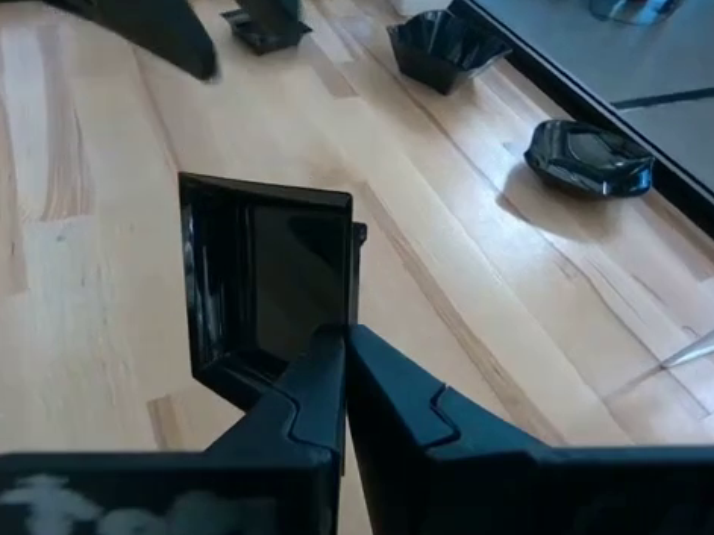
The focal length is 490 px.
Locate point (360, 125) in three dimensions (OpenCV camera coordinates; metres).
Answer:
(0.001, -0.112, 0.392)

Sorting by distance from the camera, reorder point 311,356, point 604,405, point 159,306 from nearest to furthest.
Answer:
1. point 311,356
2. point 159,306
3. point 604,405

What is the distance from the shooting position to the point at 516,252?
0.337 metres

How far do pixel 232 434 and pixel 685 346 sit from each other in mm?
332

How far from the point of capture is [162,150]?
0.327 metres

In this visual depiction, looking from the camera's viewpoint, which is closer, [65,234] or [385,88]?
[65,234]

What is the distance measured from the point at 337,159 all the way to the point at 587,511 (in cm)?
33.7

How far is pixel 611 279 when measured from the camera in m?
0.339

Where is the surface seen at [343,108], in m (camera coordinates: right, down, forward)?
(-0.012, -0.129, 0.401)

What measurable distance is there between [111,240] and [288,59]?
246 millimetres

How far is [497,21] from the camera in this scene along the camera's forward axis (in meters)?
0.522

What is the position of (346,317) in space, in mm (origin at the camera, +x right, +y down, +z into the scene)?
(-3, 12, 117)

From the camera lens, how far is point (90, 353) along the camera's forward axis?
0.228 meters

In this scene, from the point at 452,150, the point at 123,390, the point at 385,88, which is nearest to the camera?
the point at 123,390

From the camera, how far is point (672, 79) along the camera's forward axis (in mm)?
2614

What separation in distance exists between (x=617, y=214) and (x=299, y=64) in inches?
11.19

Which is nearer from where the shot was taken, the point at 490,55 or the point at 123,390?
the point at 123,390

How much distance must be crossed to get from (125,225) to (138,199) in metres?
0.023

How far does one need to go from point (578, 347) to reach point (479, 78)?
0.944 feet

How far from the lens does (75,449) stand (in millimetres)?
201

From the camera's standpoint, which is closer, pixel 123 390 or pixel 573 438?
pixel 123 390

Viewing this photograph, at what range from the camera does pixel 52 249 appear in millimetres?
259

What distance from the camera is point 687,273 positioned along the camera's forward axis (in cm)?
35.8
